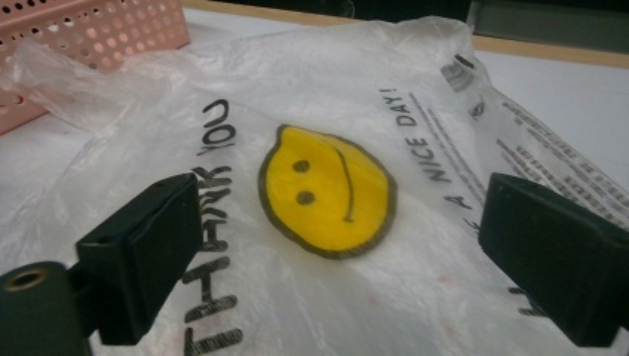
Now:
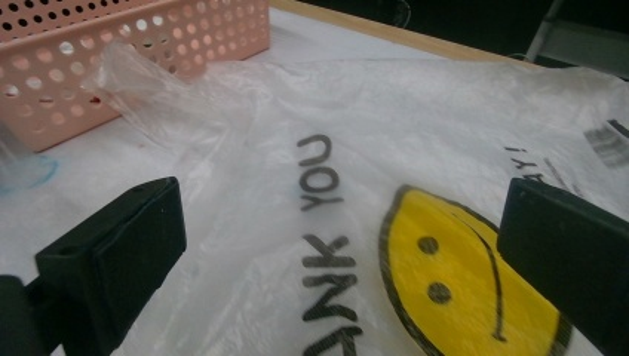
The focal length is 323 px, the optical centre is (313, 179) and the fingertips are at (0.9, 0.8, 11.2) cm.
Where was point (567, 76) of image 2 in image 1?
[423, 25]
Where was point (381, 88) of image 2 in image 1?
[277, 57]
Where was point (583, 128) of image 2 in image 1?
[440, 65]
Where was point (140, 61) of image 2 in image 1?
[51, 56]
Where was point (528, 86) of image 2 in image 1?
[396, 38]
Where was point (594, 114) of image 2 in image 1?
[447, 53]
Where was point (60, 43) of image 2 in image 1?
out of view
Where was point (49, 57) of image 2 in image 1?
out of view
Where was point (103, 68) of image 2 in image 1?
[17, 66]
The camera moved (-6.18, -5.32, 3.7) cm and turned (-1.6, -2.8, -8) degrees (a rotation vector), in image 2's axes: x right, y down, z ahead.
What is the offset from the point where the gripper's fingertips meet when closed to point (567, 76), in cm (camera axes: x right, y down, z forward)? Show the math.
In image 1: (423, 25)
Lens distortion: small
With the camera's turn undone = (423, 25) rotated by (1.6, 2.8, 8) degrees = (464, 29)
Parallax in x = 464 - 567 = -103 px
Pixels from centre = 464 - 313 = 151 px
Depth = (focal length * move right - pixels from centre * move ahead) / parallax = (323 * (-6.18) - 151 * 3.7) / (-103) = (-1996.14 - 558.7) / (-103) = -2554.84 / (-103) = 24.8 cm
Right of the camera: about 19.7 cm
Down from the camera: about -8.0 cm
Offset = (right, down, depth) - fingertips = (19.7, -8.0, 24.8) - (0.9, 0.8, 11.2) = (18.8, -8.8, 13.6) cm
Between the fingers? no
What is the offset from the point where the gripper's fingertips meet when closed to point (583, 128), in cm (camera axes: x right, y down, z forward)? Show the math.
In image 1: (440, 65)
Lens distortion: small
With the camera's turn undone = (440, 65) rotated by (1.6, 2.8, 8) degrees = (476, 73)
Parallax in x = 476 - 583 = -107 px
Pixels from centre = 476 - 313 = 163 px
Depth = (focal length * move right - pixels from centre * move ahead) / parallax = (323 * (-6.18) - 163 * 3.7) / (-107) = (-1996.14 - 603.1) / (-107) = -2599.24 / (-107) = 24.3 cm
Right of the camera: about 20.6 cm
Down from the camera: about -3.9 cm
Offset = (right, down, depth) - fingertips = (20.6, -3.9, 24.3) - (0.9, 0.8, 11.2) = (19.7, -4.7, 13.1) cm
Between the fingers? no
